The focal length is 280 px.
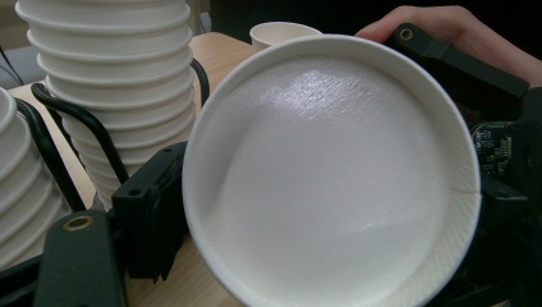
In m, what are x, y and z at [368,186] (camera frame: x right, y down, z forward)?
(0.031, 0.010, 0.089)

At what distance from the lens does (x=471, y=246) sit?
0.256 ft

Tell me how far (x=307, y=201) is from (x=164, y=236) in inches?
1.74

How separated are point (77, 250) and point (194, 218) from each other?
30 millimetres

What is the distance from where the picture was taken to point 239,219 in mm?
89

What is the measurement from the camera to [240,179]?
9.0 centimetres

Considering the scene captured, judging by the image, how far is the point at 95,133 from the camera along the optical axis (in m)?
0.15

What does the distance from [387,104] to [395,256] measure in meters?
0.05

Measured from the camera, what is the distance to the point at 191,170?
8.2 centimetres

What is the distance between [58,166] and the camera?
0.14 m

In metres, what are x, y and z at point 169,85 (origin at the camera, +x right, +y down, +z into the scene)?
(-0.061, -0.041, 0.167)

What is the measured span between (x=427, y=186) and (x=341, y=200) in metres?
0.03

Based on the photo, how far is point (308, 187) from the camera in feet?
0.29

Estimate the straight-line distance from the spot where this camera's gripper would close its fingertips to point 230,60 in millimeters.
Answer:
450

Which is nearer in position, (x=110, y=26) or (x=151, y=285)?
(x=110, y=26)

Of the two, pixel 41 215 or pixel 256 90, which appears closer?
pixel 256 90

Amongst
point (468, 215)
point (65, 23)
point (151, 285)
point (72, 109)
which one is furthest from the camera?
point (151, 285)

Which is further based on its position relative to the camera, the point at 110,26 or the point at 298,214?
the point at 110,26

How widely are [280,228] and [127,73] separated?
4.67 inches

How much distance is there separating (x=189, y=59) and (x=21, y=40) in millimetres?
1531

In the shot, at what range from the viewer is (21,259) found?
137 millimetres

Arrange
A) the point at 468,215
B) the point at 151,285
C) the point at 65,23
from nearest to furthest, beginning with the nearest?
the point at 468,215 → the point at 65,23 → the point at 151,285

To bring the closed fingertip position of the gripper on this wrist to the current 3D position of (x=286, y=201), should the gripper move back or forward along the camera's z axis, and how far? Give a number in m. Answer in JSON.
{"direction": "back", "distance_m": 0.024}

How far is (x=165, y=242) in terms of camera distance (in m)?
0.08

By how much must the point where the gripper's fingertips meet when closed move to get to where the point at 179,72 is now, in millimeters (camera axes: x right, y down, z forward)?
(-65, -57, 56)

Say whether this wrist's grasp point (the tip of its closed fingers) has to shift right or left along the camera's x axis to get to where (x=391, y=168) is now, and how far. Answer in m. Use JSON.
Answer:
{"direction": "right", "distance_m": 0.029}

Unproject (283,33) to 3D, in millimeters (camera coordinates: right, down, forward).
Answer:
(16, -154, 357)
